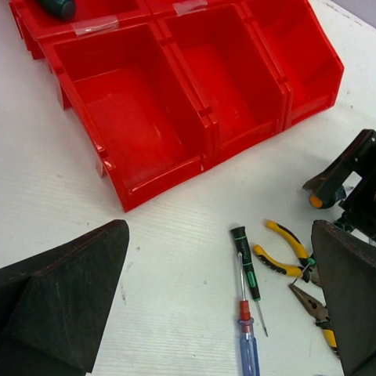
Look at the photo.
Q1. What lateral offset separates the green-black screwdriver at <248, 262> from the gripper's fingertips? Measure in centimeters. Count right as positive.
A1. 2.9

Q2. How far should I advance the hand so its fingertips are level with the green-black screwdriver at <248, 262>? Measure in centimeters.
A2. 9.6

